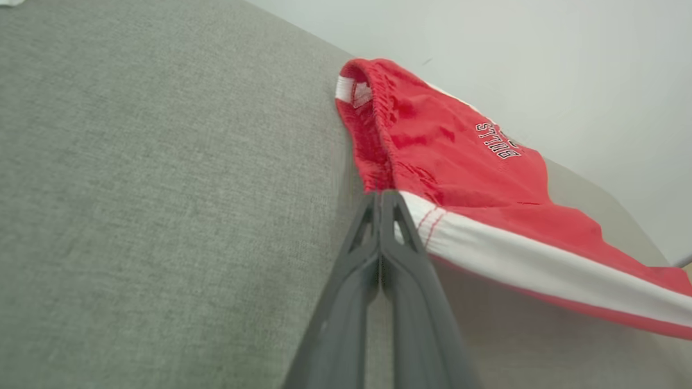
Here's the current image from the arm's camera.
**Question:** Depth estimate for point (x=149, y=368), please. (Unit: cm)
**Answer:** 12

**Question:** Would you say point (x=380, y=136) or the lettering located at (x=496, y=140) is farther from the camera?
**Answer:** lettering located at (x=496, y=140)

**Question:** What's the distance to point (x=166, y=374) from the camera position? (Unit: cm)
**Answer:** 12

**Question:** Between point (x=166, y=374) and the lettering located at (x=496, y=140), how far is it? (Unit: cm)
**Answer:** 36

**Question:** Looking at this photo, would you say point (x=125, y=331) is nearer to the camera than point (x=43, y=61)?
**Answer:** yes

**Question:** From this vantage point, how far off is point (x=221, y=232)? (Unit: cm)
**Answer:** 16

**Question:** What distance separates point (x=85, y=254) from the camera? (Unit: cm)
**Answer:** 13

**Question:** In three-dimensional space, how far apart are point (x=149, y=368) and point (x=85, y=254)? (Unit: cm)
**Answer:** 5

